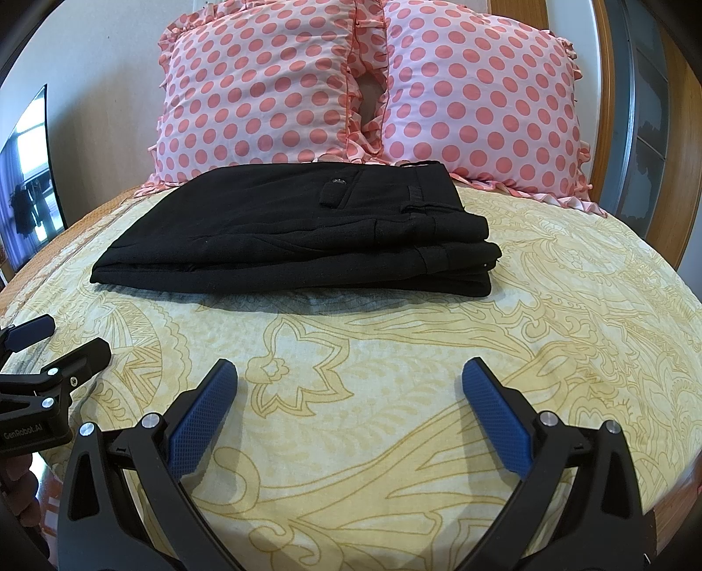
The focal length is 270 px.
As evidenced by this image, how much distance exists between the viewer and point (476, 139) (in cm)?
33.8

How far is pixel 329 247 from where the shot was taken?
0.478 ft

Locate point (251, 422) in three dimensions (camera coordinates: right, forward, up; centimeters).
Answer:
(-4.0, 9.5, -5.6)

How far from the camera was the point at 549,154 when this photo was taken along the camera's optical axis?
31.7 cm

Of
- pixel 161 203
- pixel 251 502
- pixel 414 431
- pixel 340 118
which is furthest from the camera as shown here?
pixel 340 118

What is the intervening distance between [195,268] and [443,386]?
155 mm

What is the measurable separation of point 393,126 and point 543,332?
0.395 metres

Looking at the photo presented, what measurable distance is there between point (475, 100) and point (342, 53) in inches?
9.48

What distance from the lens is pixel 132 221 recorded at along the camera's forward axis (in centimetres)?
29.4

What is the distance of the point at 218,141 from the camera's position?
15.34 inches

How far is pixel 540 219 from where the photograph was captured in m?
0.278

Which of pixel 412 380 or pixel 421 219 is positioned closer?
pixel 412 380

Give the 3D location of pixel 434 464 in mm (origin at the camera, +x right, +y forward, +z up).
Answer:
(31, 81, -66)

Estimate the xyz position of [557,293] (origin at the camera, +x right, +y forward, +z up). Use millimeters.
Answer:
(153, 158, -6)

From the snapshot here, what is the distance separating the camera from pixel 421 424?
95mm

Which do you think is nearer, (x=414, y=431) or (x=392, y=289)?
(x=414, y=431)

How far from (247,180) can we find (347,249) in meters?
0.204

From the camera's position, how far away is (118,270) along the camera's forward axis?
6.31 inches

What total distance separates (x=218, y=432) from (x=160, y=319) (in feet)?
0.299

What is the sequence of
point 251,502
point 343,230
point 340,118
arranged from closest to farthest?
point 251,502 → point 343,230 → point 340,118

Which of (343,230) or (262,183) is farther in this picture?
(262,183)

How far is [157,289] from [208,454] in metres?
0.127

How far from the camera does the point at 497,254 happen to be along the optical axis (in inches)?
5.64
